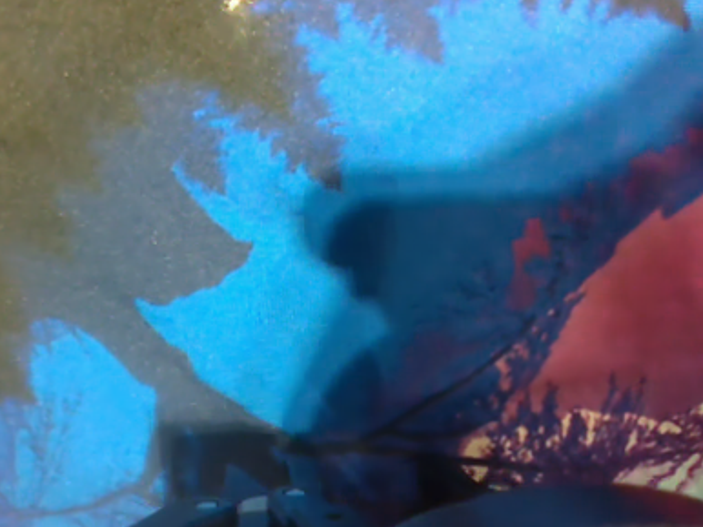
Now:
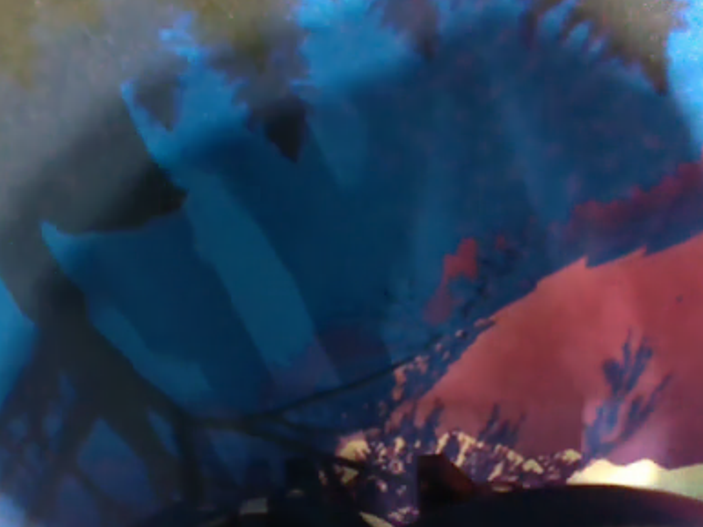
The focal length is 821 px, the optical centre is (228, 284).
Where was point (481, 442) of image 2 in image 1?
[607, 414]
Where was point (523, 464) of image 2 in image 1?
[658, 427]
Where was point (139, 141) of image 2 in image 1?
[199, 210]
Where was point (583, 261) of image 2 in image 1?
[659, 212]
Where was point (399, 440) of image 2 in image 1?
[521, 429]
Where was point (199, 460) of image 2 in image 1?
[329, 485]
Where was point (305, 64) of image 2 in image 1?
[327, 104]
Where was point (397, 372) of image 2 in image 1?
[499, 364]
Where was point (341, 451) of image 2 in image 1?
[465, 451]
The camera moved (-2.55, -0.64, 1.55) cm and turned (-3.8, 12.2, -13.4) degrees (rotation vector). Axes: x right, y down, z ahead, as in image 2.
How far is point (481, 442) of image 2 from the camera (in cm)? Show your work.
Same point in image 1: (607, 414)
Lens distortion: small
With the camera's turn undone = (607, 414) rotated by (3.8, -12.2, 13.4) degrees = (380, 411)
Disparity in x = 380 - 481 = -101 px
Pixels from centre = 380 - 228 = 152 px
Depth = (focal length × move right - pixels from centre × move ahead) / disparity = (821 × (-2.55) - 152 × 1.55) / (-101) = (-2093.55 - 235.6) / (-101) = -2329.15 / (-101) = 23.1 cm
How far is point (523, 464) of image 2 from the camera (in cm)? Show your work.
Same point in image 1: (658, 427)
Lens distortion: small
With the camera's turn undone = (658, 427) rotated by (3.8, -12.2, 13.4) degrees = (419, 431)
Disparity in x = 419 - 523 = -104 px
Pixels from centre = 419 - 228 = 191 px
Depth = (focal length × move right - pixels from centre × move ahead) / disparity = (821 × (-2.55) - 191 × 1.55) / (-104) = (-2093.55 - 296.05) / (-104) = -2389.6 / (-104) = 23.0 cm
